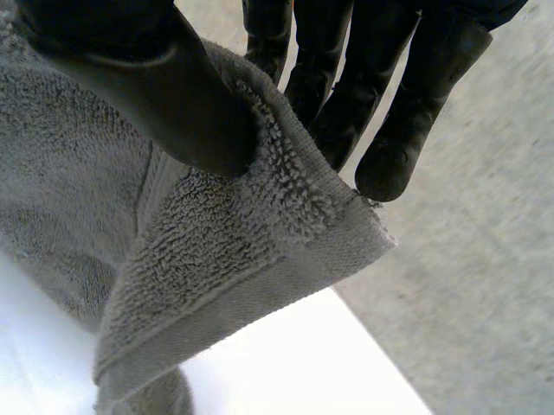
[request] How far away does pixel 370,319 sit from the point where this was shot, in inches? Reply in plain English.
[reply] Along the camera's viewing axis, pixel 370,319 is 27.5 inches out.
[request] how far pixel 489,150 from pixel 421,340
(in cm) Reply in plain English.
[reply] Measured in 3D, the distance from pixel 489,150 to pixel 421,340 is 36.9 centimetres.
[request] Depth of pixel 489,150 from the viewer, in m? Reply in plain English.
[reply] From the viewpoint of this photo, pixel 489,150 is 0.560 metres away.
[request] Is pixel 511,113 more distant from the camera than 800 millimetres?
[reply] no
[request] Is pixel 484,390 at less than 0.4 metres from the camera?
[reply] no
